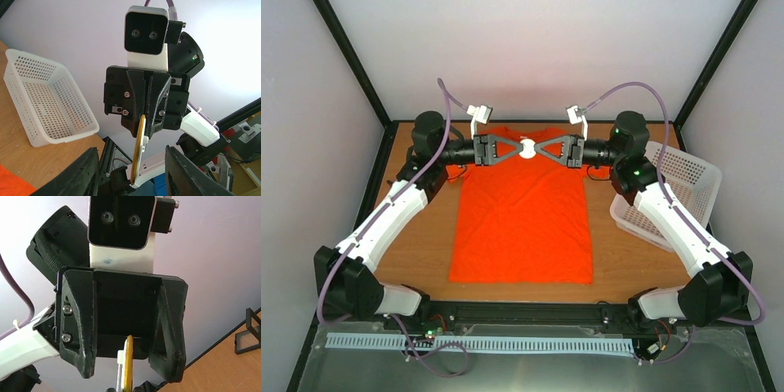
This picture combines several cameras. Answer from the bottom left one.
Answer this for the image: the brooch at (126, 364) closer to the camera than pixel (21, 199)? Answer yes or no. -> yes
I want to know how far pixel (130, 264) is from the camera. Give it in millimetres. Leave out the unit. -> 198
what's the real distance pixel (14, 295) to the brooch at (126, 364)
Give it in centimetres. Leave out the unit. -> 70.0
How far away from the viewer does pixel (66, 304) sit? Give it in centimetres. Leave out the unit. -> 17.1
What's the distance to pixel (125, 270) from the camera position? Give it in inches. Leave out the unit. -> 7.9
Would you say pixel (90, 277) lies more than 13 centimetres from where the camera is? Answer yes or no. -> yes
